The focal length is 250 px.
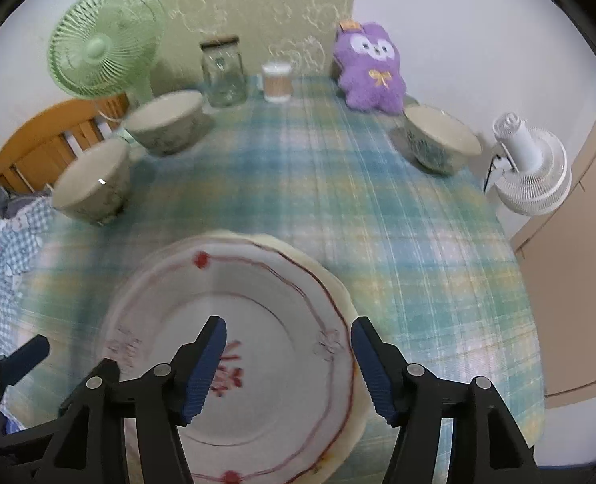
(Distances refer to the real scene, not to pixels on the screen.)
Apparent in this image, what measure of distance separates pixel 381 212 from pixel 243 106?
326mm

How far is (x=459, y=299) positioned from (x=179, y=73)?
0.677 metres

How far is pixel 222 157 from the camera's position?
31.2 cm

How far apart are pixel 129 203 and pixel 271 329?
0.838ft

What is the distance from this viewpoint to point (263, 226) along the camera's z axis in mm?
247

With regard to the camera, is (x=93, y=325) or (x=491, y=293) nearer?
(x=93, y=325)

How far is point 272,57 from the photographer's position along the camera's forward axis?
43.6cm

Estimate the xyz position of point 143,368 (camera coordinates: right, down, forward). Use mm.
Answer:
(-112, 90, 136)

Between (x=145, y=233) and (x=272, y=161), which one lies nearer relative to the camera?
(x=145, y=233)

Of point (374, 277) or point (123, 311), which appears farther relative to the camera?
point (374, 277)

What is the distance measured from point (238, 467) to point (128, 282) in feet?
0.526

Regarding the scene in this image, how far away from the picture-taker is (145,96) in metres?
0.356

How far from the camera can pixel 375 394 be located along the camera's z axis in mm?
74

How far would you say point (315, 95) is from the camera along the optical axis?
43.9cm

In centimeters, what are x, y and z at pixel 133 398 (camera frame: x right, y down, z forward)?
(-5.3, 5.0, 5.4)

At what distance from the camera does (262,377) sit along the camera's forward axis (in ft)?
0.474

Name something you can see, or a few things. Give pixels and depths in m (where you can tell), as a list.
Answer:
- swab pot [276, 82]: 0.376 m
- white fan [530, 168]
- jar [223, 76]: 0.350 m
- purple toy [369, 74]: 0.358 m
- blue bowl [440, 138]

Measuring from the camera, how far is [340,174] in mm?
295
